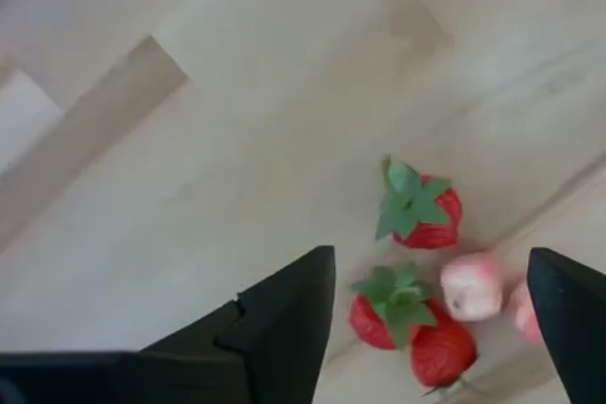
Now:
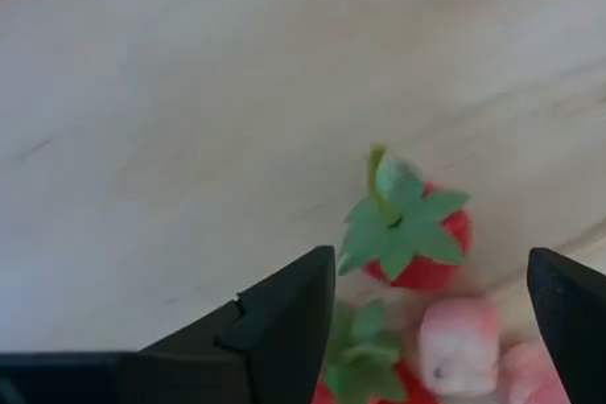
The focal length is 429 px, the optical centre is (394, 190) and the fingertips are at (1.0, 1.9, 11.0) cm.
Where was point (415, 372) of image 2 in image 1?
[442, 306]
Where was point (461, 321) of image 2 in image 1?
[471, 268]
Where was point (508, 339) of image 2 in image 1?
[512, 284]
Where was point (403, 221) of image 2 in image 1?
[412, 203]
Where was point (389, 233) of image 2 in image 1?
[404, 213]
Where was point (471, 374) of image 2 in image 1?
[480, 302]
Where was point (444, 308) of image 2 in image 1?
[459, 260]
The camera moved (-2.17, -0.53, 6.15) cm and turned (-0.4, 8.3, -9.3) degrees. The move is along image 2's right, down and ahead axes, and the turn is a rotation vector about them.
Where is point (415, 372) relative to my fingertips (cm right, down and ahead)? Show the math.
In image 1: (442, 306)
Lens distortion: small
With the camera's turn undone = (442, 306) rotated by (0.4, -8.3, 9.3) degrees = (361, 304)
Parallax in y = 304 − 372 = -68 px
Pixels from centre = 304 − 190 = 114 px
Depth = (focal length × move down − pixels from centre × move ahead) / parallax = (429 × (-0.53) − 114 × 6.15) / (-68) = (-227.37 − 701.1) / (-68) = -928.47 / (-68) = 13.7 cm
Right of the camera = (x − centre x) × depth / focal length = (415 − 394) × 13.7 / 429 = 0.7 cm
Down from the camera = (y − centre y) × depth / focal length = (372 − 190) × 13.7 / 429 = 5.8 cm
Offset = (right, down, depth) − fingertips = (0.7, 5.8, 13.7) − (1.0, 1.9, 11.0) = (-0.3, 3.9, 2.7) cm
Between the fingers? no
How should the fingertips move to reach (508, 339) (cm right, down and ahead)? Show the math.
In image 1: (512, 284)
Lens distortion: small
With the camera's turn undone = (512, 284) rotated by (0.4, -8.3, 9.3) degrees = (432, 291)
Parallax in x = 432 − 508 = -76 px
Pixels from centre = 432 − 394 = 38 px
Depth = (focal length × move right − pixels from centre × move ahead) / parallax = (429 × (-2.17) − 38 × 6.15) / (-76) = (-930.93 − 233.7) / (-76) = -1164.63 / (-76) = 15.3 cm
Right of the camera = (x − centre x) × depth / focal length = (508 − 394) × 15.3 / 429 = 4.1 cm
Down from the camera = (y − centre y) × depth / focal length = (339 − 190) × 15.3 / 429 = 5.3 cm
Offset = (right, down, depth) − fingertips = (4.1, 5.3, 15.3) − (1.0, 1.9, 11.0) = (3.1, 3.4, 4.3) cm
Between the fingers? no
